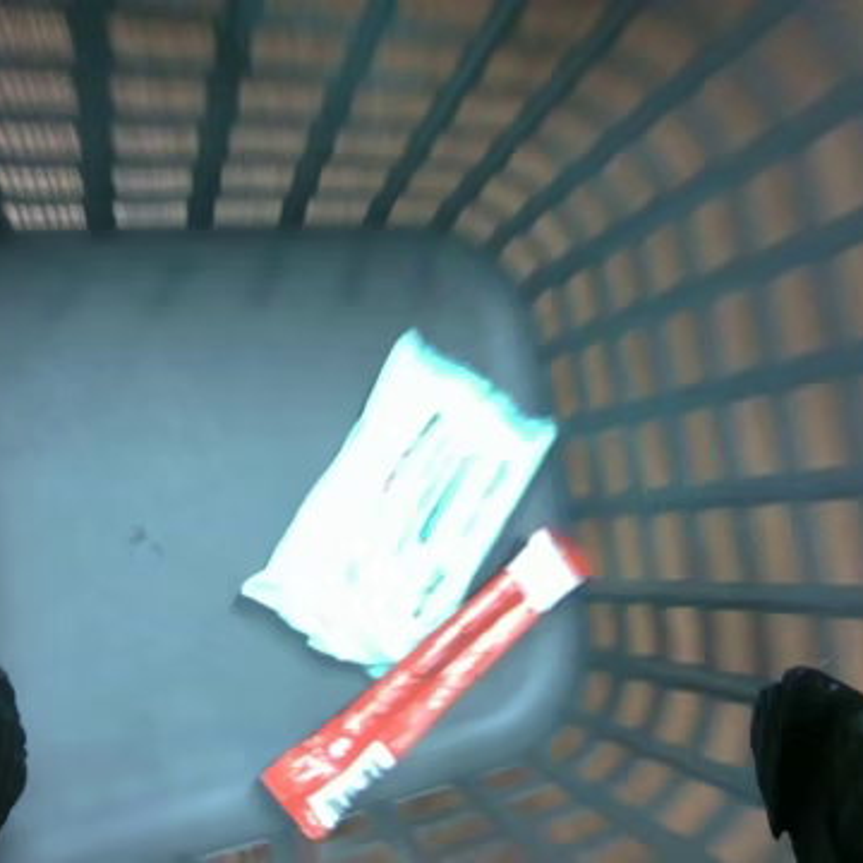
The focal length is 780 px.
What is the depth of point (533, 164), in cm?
29.8
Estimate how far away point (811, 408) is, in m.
0.24
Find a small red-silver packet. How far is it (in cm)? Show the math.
Position in the image: (336, 763)
Edges: (289, 809), (561, 539)
Size in the image = sqrt((561 - 289)^2 + (809 - 539)^2) = 383 px
Physical size: about 14.8 cm
Distance = focal length * physical size / size in the image = 780 * 14.8 / 383 = 30.1 cm
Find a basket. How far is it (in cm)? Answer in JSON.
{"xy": [49, 238], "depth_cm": 28.8}
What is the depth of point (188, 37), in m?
0.21
